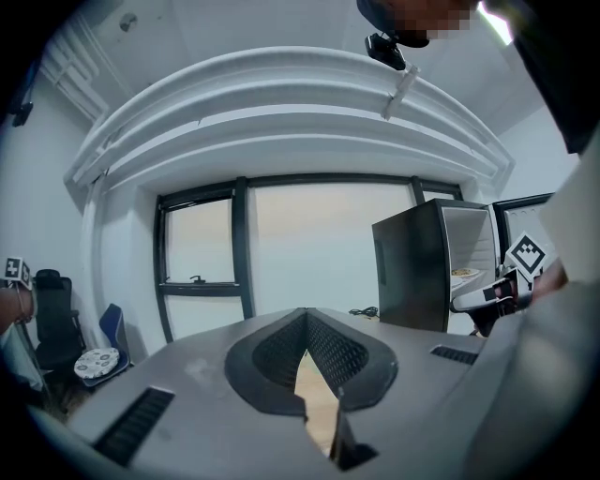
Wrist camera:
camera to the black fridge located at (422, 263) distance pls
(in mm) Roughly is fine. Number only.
335
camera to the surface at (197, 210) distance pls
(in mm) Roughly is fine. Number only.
1063
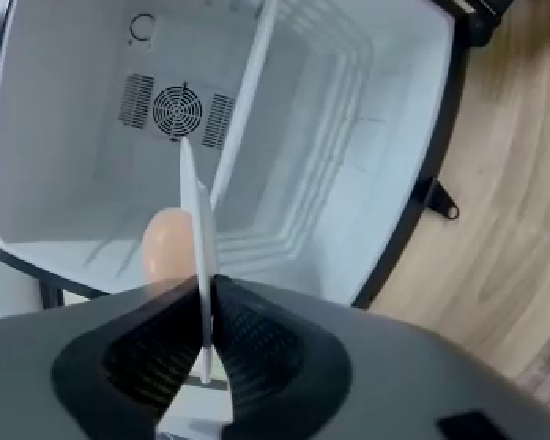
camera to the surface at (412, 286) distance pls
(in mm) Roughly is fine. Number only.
265
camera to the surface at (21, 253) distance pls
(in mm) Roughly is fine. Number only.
176
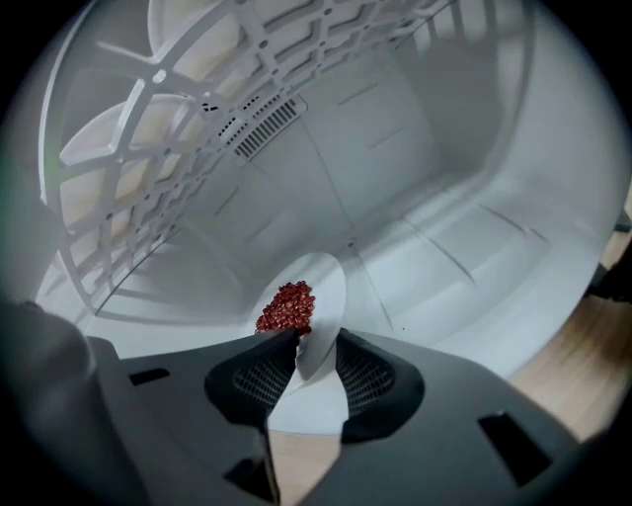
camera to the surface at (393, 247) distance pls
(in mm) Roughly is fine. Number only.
133
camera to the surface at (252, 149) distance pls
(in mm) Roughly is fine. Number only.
140
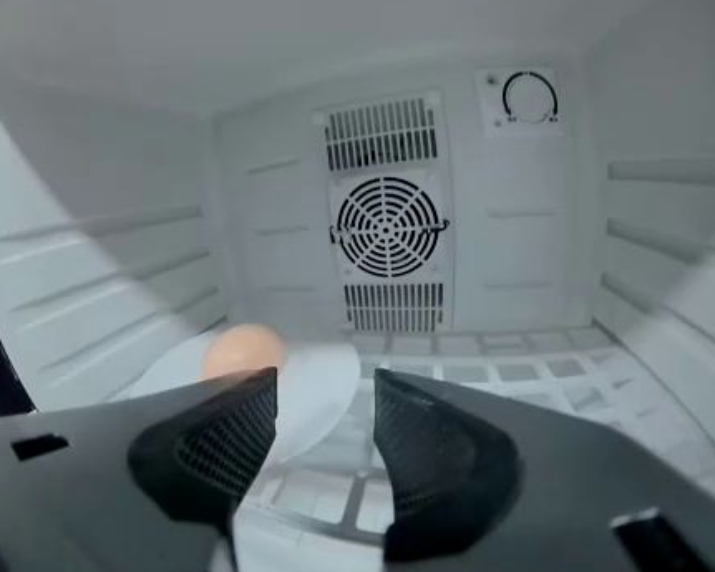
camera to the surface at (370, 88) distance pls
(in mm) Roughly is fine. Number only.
158
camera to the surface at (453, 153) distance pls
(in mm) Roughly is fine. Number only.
167
